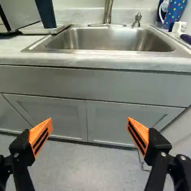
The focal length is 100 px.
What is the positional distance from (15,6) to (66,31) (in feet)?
0.848

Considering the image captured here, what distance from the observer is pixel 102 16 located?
0.698 m

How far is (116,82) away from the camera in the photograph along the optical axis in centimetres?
37.5

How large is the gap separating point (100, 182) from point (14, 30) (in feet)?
3.664

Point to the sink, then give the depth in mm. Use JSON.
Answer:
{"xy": [109, 38], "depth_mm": 671}

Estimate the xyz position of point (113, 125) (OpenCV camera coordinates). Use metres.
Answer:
(0.114, 0.197, 0.622)

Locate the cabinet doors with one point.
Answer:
(53,115)

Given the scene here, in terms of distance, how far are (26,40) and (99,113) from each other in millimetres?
503

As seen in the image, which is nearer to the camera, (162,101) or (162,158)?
(162,158)

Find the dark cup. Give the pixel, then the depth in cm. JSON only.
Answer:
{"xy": [45, 15], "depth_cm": 47.6}

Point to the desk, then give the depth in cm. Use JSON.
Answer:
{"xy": [2, 50], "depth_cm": 35.9}

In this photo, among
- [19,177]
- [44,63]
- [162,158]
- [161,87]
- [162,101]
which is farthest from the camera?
[162,101]

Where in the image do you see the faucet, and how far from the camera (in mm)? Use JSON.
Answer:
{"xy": [108, 11], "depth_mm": 678}

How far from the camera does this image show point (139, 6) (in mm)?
670

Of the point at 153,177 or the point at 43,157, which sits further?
the point at 43,157

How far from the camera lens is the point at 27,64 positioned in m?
0.337

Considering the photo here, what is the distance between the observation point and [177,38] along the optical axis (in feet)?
1.536

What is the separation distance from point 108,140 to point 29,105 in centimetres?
65.2

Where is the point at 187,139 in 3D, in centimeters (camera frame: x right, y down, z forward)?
(42.2, 20.5, 45.0)

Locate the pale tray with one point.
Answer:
(32, 29)

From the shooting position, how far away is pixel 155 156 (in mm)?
106

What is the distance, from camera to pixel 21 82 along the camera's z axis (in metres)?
0.400

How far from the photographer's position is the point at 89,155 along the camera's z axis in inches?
32.19
